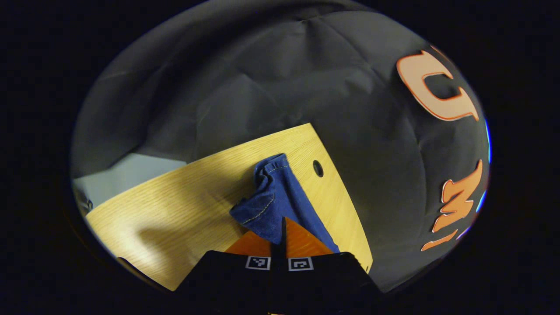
Operator: Estimate, in the real 3D scene, the distance from the spot at pixel (337, 101) to the spot at pixel (242, 247).
[A] 235 mm
[B] 475 mm
[C] 116 mm
Robot: [B]
Operator: For the spot at pixel (197, 104) and the spot at pixel (337, 101), which is farther from the camera?
[A] the spot at pixel (337, 101)
[B] the spot at pixel (197, 104)
Robot: [B]
Operator: Which is the far one, the spot at pixel (351, 249) or the spot at pixel (180, 119)?
[A] the spot at pixel (351, 249)
[B] the spot at pixel (180, 119)
Robot: [B]
Operator: Let me know the depth of the spot at pixel (257, 67).
[A] 243 mm
[B] 577 mm
[C] 890 mm
[D] 375 mm
Robot: [D]
Operator: The spot at pixel (197, 104) and the spot at pixel (180, 119): distance?
[A] 89 mm
[B] 141 mm
Robot: [B]
Operator: how far between the spot at pixel (351, 249) and the spot at pixel (257, 67)
[A] 298 mm
[B] 863 mm
[C] 1468 mm
[D] 507 mm
Robot: [B]
